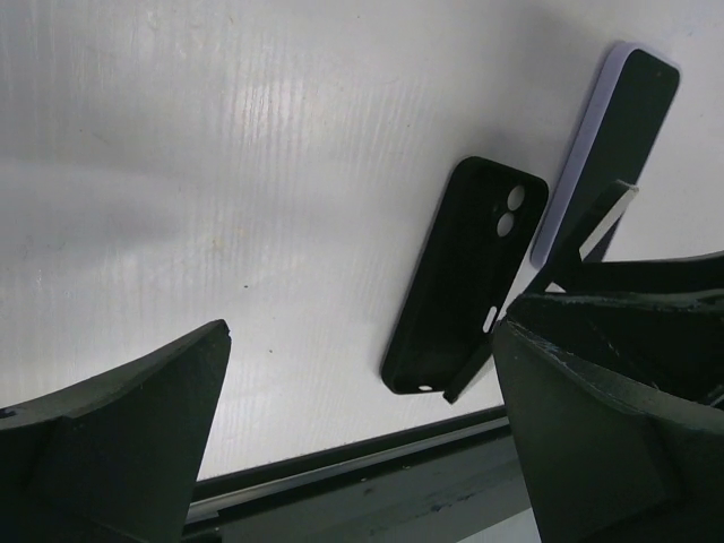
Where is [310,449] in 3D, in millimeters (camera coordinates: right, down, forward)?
(-34, 106, 274)

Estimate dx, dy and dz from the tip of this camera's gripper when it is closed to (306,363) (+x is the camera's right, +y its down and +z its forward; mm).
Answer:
(-31, 29, 92)

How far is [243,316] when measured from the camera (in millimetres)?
209

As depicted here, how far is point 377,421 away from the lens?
29.6 cm

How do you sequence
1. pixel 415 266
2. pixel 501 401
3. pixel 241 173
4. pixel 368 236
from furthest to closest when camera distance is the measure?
pixel 501 401 > pixel 415 266 > pixel 368 236 > pixel 241 173

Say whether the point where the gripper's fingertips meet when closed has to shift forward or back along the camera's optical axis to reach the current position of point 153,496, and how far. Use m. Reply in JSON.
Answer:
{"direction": "back", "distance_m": 0.053}

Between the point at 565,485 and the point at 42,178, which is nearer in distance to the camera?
the point at 565,485

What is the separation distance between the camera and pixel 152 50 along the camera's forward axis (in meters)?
0.147

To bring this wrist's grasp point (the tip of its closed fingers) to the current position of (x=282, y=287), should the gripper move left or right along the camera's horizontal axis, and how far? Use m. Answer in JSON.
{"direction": "left", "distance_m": 0.038}

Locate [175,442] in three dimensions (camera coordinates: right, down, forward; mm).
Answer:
(-46, 40, 108)

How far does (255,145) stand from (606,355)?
170mm

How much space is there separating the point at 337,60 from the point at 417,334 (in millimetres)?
155

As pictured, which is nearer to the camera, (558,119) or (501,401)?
(558,119)

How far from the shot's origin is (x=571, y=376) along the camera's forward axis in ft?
0.311

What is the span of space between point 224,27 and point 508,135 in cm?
15.8

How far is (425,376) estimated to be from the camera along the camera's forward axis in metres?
0.286

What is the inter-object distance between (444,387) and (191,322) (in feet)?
0.579

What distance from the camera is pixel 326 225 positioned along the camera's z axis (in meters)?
0.211

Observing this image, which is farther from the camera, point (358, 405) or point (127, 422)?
point (358, 405)

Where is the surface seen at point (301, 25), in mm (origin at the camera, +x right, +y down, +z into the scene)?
(-24, -96, 167)

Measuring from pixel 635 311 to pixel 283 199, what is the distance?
0.500ft

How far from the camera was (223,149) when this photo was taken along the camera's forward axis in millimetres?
172

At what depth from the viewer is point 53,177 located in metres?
0.148

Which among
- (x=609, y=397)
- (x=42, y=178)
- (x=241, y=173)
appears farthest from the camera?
(x=241, y=173)

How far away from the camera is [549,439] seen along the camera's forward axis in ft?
0.344

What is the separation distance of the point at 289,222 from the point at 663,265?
0.196 meters

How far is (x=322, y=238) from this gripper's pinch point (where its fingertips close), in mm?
75
